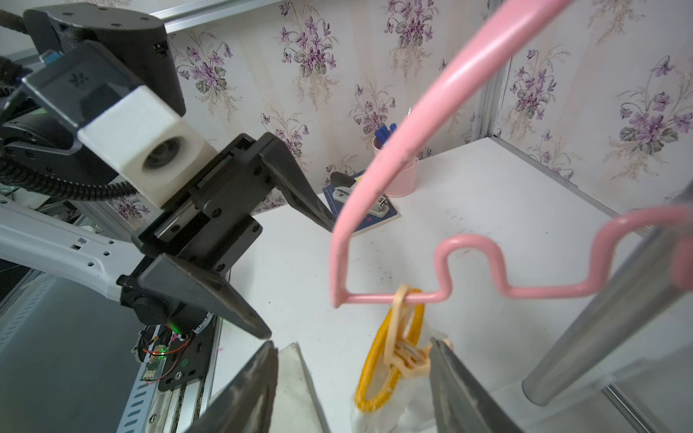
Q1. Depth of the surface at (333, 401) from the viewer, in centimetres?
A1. 31.5

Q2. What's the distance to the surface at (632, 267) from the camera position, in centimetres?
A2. 12.2

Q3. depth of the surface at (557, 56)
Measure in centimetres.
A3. 49.0

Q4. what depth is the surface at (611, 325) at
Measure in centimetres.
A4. 13.9

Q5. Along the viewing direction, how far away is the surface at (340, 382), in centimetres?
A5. 32.9

